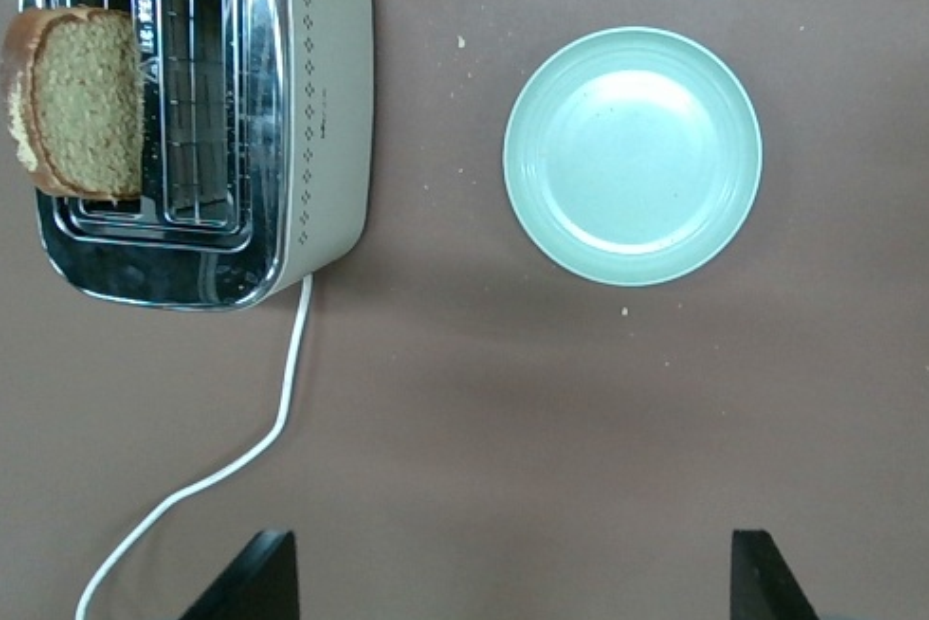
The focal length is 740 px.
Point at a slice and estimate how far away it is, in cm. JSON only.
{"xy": [71, 59], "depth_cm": 39.2}
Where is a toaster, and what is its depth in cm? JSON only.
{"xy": [251, 8], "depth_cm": 40.4}
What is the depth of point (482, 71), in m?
0.583
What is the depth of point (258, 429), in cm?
65.7
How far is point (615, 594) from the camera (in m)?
0.676
